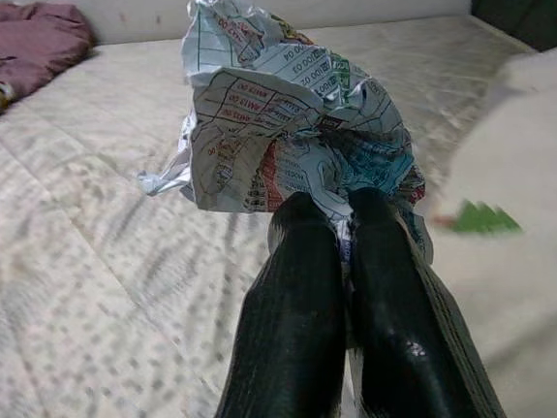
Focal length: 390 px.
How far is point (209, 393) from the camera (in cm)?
30.3
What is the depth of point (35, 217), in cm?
52.2
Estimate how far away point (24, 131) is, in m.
0.767
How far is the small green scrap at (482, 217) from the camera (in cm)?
25.2
